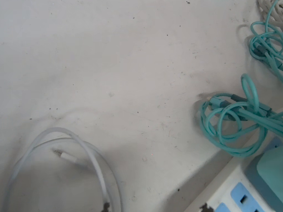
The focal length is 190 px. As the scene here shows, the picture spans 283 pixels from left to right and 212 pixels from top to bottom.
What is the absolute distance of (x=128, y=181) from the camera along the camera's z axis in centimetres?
16.2

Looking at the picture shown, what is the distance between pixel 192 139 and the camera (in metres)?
0.19

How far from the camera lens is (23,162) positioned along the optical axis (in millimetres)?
155

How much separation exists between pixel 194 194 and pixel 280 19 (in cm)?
29.2

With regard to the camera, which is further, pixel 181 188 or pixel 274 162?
pixel 181 188

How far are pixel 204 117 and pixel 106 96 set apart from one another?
0.336ft

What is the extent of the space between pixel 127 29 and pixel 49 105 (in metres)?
0.13

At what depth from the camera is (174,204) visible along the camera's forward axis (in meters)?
0.16

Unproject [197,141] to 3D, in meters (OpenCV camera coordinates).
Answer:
(0.059, 0.035, 0.190)

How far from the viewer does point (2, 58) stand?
19.1 cm

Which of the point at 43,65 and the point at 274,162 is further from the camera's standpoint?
the point at 43,65

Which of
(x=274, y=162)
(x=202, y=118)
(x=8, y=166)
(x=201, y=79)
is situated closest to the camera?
(x=274, y=162)

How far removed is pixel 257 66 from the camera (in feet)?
0.85

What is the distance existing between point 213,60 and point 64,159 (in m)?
0.21

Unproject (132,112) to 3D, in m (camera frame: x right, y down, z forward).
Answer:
(-0.008, 0.007, 0.191)

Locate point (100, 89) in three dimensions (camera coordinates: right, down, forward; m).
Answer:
(-0.042, -0.016, 0.196)

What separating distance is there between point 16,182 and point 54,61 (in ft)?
0.36

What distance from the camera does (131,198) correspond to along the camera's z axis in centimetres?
15.6

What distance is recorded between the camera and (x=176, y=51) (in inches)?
9.43

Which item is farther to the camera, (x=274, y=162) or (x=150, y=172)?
(x=150, y=172)

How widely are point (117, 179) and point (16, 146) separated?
86 millimetres

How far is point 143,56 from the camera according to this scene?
0.23 meters

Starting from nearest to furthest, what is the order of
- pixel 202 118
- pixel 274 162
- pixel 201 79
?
pixel 274 162 < pixel 202 118 < pixel 201 79
